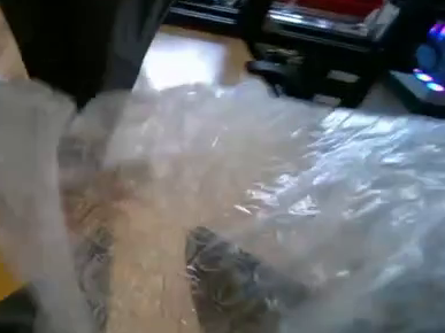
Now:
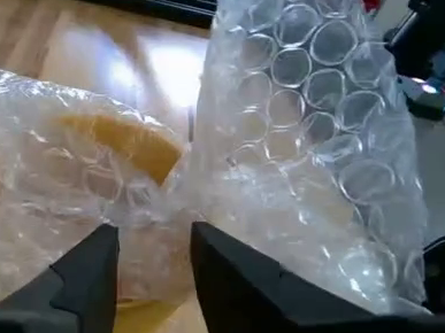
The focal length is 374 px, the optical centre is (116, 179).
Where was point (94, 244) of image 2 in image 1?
on the gripper
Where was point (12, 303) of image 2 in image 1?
on the gripper
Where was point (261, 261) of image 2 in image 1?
on the gripper
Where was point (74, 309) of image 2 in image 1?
on the gripper
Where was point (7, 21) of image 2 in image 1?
out of view
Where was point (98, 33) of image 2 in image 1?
hidden
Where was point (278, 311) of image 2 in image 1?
on the gripper
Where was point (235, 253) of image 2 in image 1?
on the gripper
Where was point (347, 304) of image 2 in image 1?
on the gripper
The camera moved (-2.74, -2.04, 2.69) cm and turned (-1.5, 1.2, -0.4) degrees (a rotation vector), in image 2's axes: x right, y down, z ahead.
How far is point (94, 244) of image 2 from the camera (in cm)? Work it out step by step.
Match in image 1: it moves with the camera, so can't triangulate
Depth ≈ 9.2 cm
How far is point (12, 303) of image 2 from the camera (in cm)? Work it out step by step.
Match in image 1: it moves with the camera, so can't triangulate
Depth ≈ 6.4 cm
